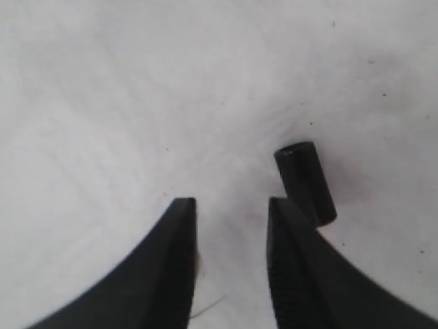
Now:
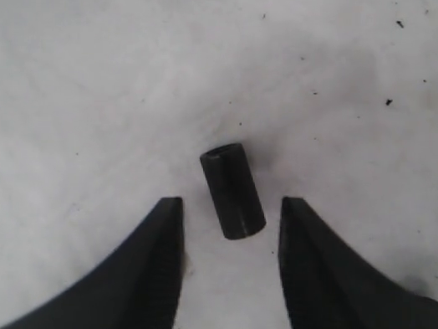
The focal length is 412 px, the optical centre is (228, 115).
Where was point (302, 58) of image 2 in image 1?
[370, 61]
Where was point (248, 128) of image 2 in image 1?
[319, 128]
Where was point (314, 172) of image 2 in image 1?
[383, 170]
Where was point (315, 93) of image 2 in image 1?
[384, 94]
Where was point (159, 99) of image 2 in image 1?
[237, 101]
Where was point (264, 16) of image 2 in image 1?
[334, 24]
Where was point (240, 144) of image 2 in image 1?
[311, 142]
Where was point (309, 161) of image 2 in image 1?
[378, 159]
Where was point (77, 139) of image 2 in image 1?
[167, 136]
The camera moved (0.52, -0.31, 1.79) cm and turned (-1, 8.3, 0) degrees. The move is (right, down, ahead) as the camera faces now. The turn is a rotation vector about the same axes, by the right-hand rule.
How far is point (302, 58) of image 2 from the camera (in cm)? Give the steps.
Match in image 1: (370, 61)
Lens distortion: small
Without the rotation = (370, 61) rotated by (1, -8.3, 0) degrees = (306, 56)
Parallax in x = 306 - 302 = 4 px, too small to triangulate
Estimated depth ~ 17.6 cm
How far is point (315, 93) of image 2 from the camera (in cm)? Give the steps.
Match in image 1: (384, 94)
Lens distortion: small
Without the rotation = (384, 94) rotated by (1, -8.3, 0) degrees = (319, 88)
Parallax in y = 88 - 93 = -5 px, too small to triangulate
Estimated depth ~ 17.8 cm
